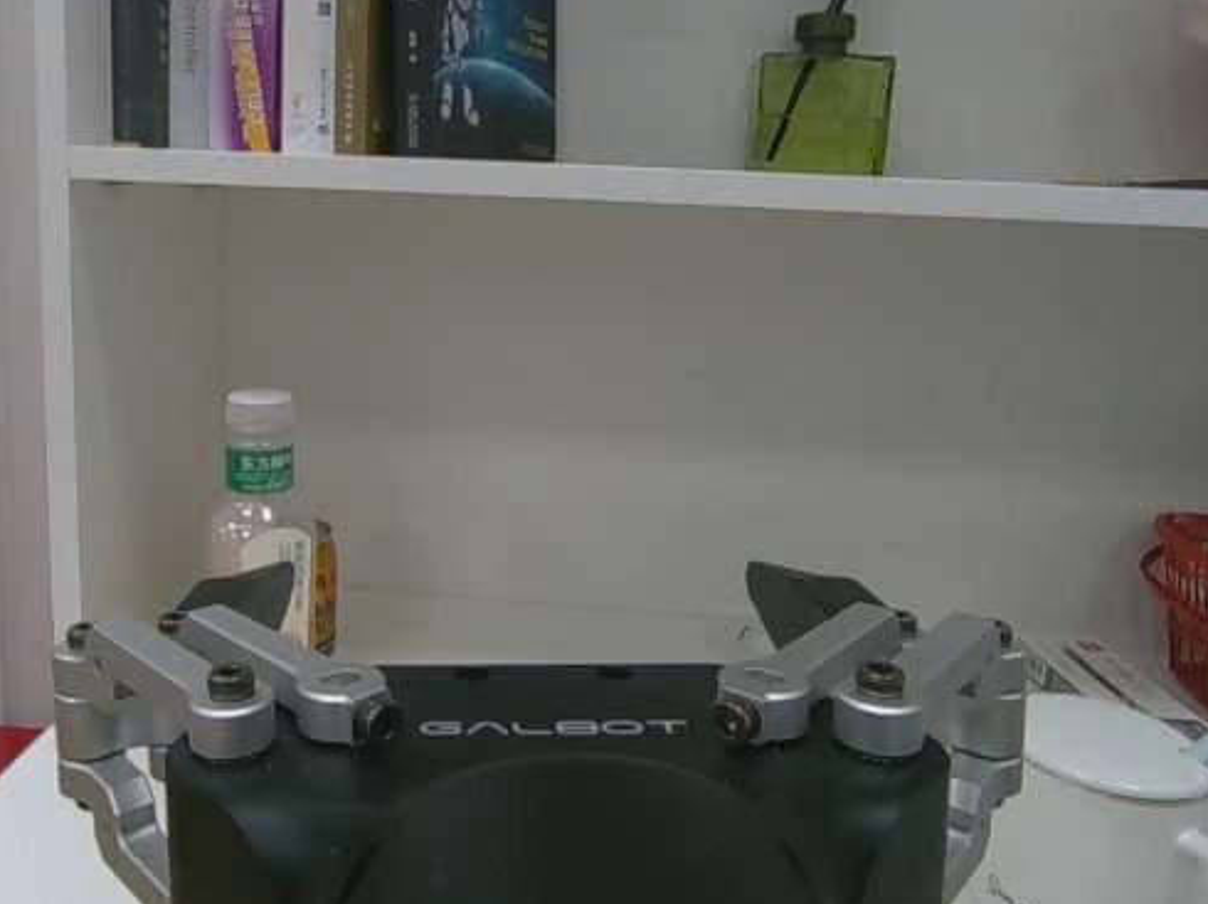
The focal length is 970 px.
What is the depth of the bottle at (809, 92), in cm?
64.9
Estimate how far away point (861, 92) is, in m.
0.663
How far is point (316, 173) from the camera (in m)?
0.514
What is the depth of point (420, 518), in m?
0.791
